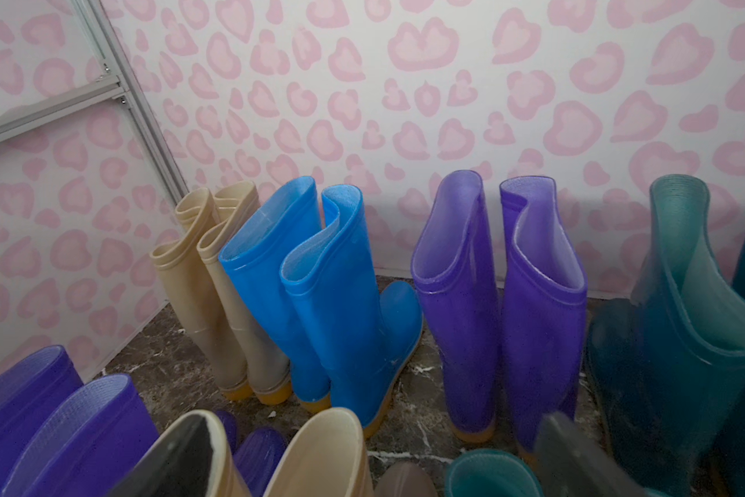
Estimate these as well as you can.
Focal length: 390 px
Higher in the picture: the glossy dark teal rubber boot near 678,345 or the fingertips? In the picture, the glossy dark teal rubber boot near 678,345 appears higher than the fingertips.
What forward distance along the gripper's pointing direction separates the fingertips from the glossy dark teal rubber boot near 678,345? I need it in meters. The glossy dark teal rubber boot near 678,345 is 0.119 m ahead.
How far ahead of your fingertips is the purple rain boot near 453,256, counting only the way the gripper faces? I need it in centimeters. About 21.1 cm.
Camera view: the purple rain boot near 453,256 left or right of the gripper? Confirmed: right.
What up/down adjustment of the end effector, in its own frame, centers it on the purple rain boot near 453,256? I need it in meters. The TCP, moving up or down in the tool frame to center on the purple rain boot near 453,256, needs to go 0.086 m down.
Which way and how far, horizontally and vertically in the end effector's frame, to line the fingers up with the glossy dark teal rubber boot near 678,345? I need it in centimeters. The in-plane displacement from the gripper axis to the glossy dark teal rubber boot near 678,345 amounts to 18.8 cm to the right and 8.6 cm down.
